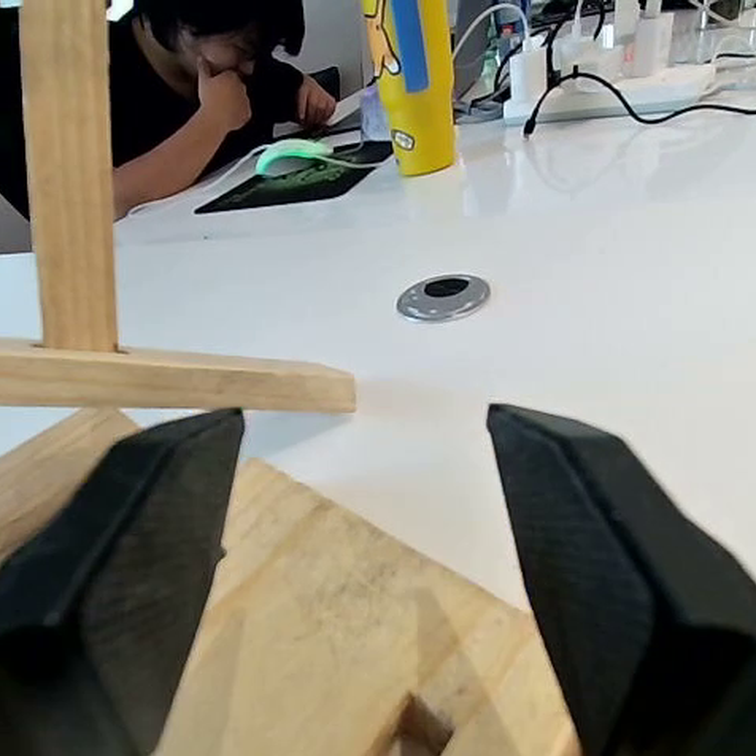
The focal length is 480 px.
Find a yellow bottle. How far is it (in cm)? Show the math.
Location: (410, 38)
Edge pixels: (380, 88), (453, 80)
Span in the image = sqrt((453 - 380)^2 + (88 - 80)^2) = 73 px
Real span: about 7.6 cm
Depth = focal length * real span / span in the image = 480 * 7.6 / 73 = 50.0 cm
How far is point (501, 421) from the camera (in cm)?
9.5
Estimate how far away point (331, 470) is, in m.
0.204
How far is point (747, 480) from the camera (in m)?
0.156
